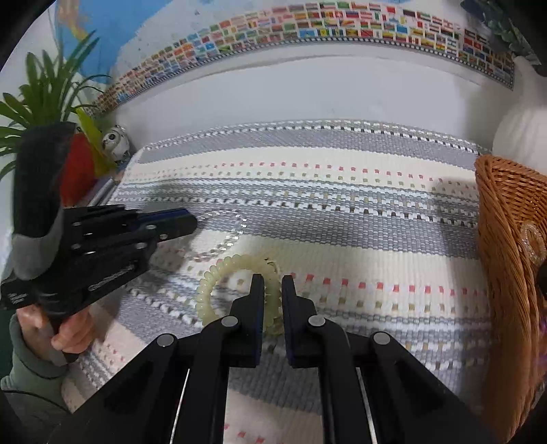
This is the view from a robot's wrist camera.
What is the Euclidean distance between the spot at pixel (242, 401) and the spot at pixel (144, 322) in cm? Leave out the unit.
Answer:
11.0
By how much does the camera's distance to the spot at pixel (144, 322) exceed its distance to the spot at pixel (227, 337) in cm? Leave out the unit.
Answer:
7.7
What's the distance from my viewpoint to the spot at pixel (413, 290) in cm? Leave out the unit.
Answer:
12.0
Of the two, the spot at pixel (242, 401) and the spot at pixel (371, 251), which is closest to the camera?
Answer:
spot at pixel (242, 401)
how far past the spot at pixel (406, 280) is the spot at pixel (448, 192), depth-wise
(in cm) Leave out the unit.
Answer:
3.2
Estimate the true distance between the spot at pixel (448, 192) and the spot at pixel (227, 337). (in cm) Leave out the unit.
Answer:
22.8
Based on this photo, what's the distance between the spot at pixel (406, 280) and the spot at pixel (371, 251) in cm? Leave out the unit.
Answer:
3.6
